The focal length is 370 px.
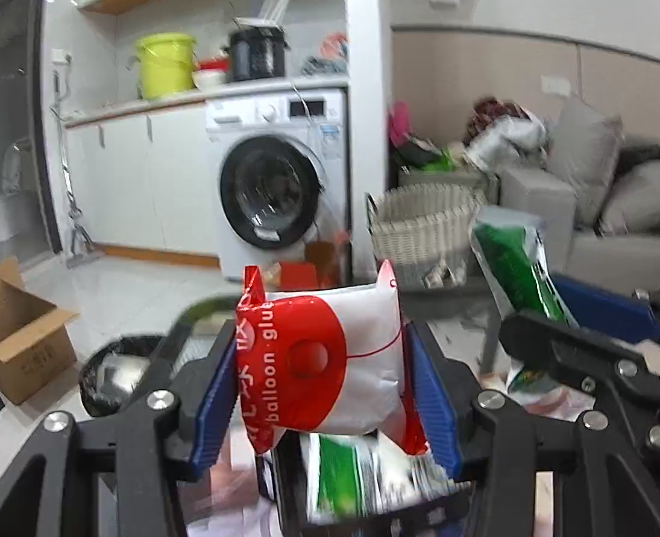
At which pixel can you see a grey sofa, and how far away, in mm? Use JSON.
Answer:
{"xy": [639, 255], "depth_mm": 985}

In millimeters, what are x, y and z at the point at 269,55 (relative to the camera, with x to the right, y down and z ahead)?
(-256, -895, 1367)

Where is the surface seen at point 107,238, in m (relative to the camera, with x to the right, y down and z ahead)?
(-1.333, -0.155, 1.934)

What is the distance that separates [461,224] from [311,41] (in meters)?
1.286

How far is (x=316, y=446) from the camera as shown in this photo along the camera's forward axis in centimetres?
24.5

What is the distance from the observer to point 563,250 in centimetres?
109.4

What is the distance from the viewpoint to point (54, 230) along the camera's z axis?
5.920 ft

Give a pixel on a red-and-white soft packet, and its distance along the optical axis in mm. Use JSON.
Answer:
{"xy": [328, 362], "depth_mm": 104}

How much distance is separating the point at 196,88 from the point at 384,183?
1.003 m

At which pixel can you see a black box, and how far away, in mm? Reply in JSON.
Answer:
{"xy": [358, 513], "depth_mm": 209}

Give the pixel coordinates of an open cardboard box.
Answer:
(14, 326)

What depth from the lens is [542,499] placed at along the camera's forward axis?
0.788 ft

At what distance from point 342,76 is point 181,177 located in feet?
2.909

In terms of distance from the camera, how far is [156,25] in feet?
5.922

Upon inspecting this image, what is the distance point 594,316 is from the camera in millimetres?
125

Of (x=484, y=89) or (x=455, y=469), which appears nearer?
(x=455, y=469)

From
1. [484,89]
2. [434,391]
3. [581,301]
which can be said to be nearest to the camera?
[434,391]

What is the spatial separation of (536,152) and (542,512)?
152.5 cm

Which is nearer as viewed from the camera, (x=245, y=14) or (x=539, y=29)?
(x=539, y=29)

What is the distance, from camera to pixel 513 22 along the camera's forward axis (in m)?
1.399

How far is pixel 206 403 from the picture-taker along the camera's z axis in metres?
0.080
